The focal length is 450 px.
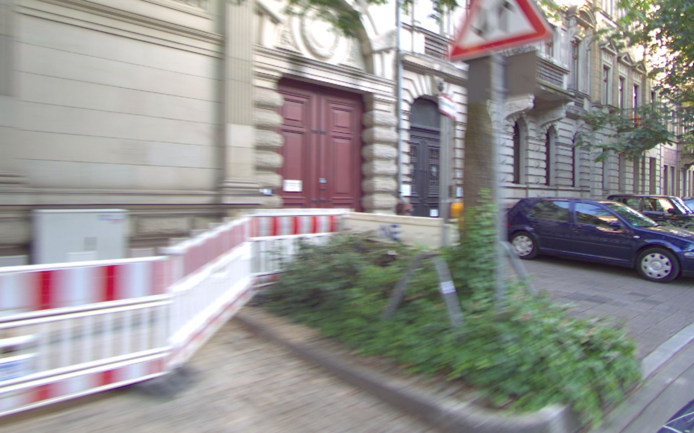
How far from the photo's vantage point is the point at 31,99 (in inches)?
242

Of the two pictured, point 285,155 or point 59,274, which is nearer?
point 59,274

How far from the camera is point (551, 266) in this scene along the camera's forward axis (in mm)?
9687

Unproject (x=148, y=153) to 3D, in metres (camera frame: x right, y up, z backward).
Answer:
(-3.34, 1.01, -7.34)

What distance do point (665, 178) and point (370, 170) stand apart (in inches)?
986

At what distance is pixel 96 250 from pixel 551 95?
1526cm

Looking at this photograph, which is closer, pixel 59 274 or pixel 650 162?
pixel 59 274

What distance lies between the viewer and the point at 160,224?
7.39 m

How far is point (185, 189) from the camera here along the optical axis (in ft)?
25.3

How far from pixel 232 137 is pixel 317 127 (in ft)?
8.45

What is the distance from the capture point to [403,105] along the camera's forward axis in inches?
469

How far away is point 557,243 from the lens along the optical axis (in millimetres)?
10019

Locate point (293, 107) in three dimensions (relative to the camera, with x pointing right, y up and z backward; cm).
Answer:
(-119, 231, -978)

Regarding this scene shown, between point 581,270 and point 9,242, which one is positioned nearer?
point 9,242

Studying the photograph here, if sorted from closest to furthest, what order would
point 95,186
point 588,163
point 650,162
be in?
point 95,186 → point 588,163 → point 650,162

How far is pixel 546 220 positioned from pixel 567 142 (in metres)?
10.2

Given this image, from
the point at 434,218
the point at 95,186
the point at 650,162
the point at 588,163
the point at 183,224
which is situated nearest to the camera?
the point at 434,218

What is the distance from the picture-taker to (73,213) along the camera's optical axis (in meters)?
6.10

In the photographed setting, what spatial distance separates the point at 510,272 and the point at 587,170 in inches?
560

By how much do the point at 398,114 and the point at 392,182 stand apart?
1781 mm

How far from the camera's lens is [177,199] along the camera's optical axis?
7.58m

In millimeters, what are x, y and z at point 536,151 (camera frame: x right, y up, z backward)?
(6901, 2299, -17049)

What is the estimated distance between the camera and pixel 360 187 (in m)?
11.4
